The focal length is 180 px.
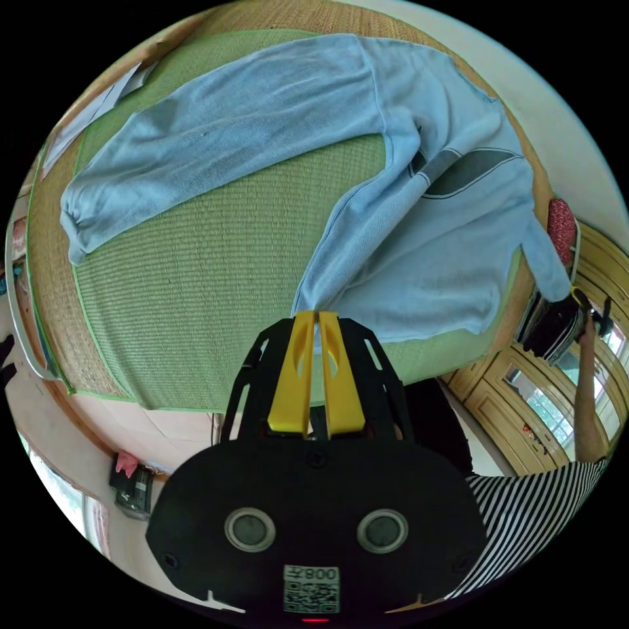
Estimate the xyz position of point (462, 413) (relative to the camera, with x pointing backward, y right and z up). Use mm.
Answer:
(-1320, 1411, -898)

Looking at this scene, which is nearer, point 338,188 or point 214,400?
point 338,188

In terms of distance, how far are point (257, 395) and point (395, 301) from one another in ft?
0.931

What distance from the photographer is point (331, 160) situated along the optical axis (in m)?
0.181

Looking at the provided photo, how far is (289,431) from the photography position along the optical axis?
0.061m

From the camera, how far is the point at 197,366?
27.7 centimetres

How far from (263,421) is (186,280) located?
0.774ft

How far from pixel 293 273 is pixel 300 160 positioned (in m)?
0.150

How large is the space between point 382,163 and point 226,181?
207 mm

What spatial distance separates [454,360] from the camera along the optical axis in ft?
1.607

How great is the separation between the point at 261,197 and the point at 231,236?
0.061m

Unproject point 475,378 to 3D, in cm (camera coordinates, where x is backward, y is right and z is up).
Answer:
(-128.0, 146.8, -53.6)

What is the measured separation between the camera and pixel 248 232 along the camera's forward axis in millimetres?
206

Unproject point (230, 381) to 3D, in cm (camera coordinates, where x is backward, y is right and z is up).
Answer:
(-30.5, -15.8, -11.2)

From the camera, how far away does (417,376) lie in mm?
462

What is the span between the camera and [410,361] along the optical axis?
412 millimetres

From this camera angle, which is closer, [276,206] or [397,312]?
[276,206]

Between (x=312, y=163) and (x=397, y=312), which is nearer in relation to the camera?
(x=312, y=163)

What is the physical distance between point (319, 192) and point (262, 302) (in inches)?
6.61

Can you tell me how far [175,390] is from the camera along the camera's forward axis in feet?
0.939

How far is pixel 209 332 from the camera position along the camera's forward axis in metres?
0.254
